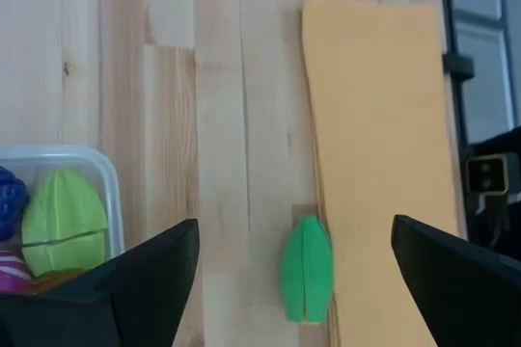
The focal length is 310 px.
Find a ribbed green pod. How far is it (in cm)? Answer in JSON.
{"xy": [306, 278], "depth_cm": 25.5}
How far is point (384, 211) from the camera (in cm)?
32.5
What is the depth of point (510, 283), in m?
0.061
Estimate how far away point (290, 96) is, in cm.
31.3
